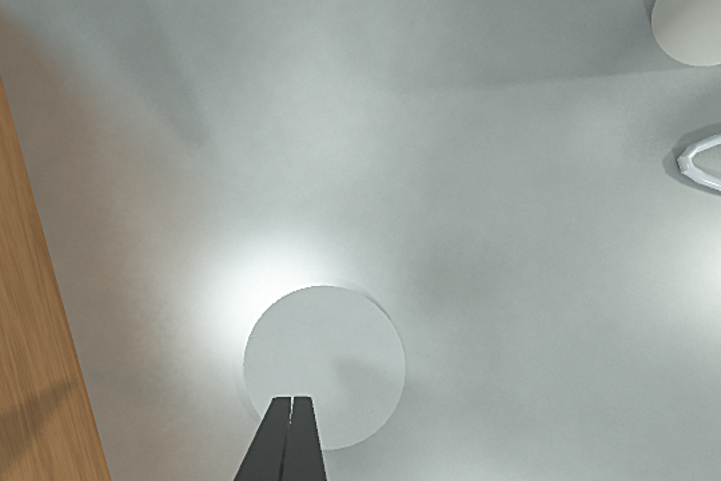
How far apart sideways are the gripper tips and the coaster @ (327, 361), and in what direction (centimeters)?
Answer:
Right by 1.5 centimeters
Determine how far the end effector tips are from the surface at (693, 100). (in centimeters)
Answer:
~26.5 centimeters
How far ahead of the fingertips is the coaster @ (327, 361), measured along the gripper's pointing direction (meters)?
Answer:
~0.070 meters
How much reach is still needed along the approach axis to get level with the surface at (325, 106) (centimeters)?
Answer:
~12.4 centimeters
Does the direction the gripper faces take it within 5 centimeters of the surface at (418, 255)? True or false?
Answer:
False
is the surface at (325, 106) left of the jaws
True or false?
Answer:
False
